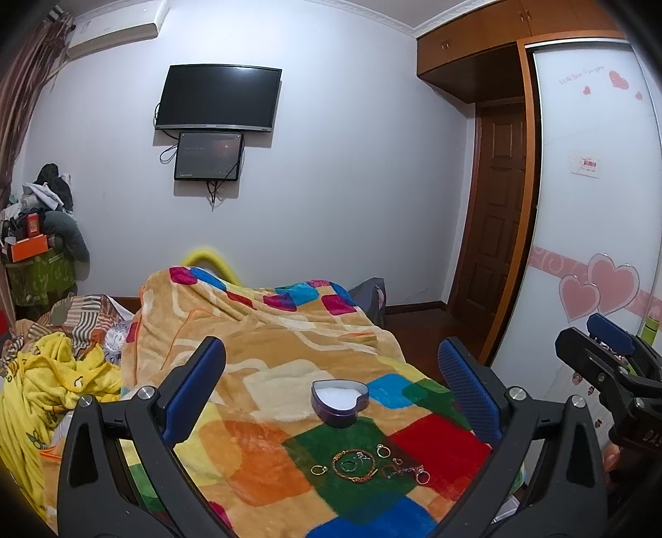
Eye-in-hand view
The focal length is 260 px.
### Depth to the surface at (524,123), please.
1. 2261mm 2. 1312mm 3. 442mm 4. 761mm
2

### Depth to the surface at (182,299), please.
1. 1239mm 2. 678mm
2

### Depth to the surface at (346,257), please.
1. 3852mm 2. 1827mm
2

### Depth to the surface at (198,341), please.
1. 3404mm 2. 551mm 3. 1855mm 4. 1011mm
2

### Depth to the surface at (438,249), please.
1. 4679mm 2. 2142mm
2

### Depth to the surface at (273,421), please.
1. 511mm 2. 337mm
2

